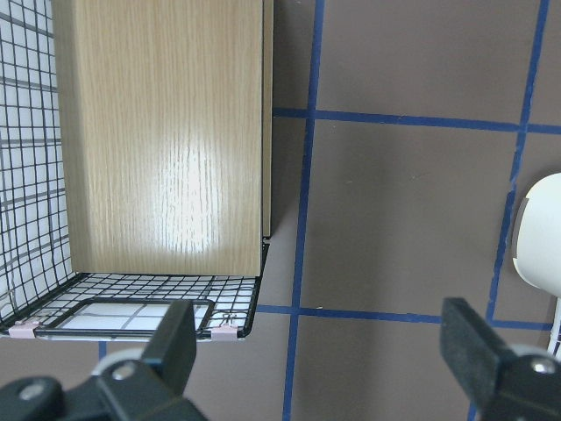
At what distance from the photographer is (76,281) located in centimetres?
43.6

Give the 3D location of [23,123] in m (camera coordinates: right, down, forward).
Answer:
(-0.251, -0.083, 0.389)

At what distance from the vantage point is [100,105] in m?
0.391

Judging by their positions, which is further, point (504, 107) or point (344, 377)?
point (344, 377)

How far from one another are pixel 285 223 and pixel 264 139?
116 mm

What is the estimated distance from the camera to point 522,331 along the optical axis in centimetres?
49.6

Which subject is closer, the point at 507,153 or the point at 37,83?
the point at 37,83

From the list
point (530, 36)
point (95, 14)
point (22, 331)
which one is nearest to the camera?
point (22, 331)

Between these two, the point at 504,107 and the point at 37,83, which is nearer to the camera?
the point at 37,83

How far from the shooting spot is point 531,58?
0.460 metres

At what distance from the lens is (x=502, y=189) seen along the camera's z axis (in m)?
0.476

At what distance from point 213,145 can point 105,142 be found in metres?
0.105

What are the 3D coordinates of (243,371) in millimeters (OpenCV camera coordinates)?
(-51, 202, 508)

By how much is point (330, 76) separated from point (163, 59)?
0.186 meters

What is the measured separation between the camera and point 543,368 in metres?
0.102

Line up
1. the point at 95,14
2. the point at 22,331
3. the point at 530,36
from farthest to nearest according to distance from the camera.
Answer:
the point at 530,36 → the point at 95,14 → the point at 22,331

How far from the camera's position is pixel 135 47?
38.0 centimetres

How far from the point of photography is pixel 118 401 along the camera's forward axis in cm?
9.1

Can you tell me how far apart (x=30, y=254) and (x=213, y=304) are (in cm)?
19.5

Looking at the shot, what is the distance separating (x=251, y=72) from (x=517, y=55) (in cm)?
30.8

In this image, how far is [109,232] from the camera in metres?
0.409

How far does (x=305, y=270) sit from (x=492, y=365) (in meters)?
0.384

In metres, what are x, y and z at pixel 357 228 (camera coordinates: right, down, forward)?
(0.087, 0.022, 0.485)
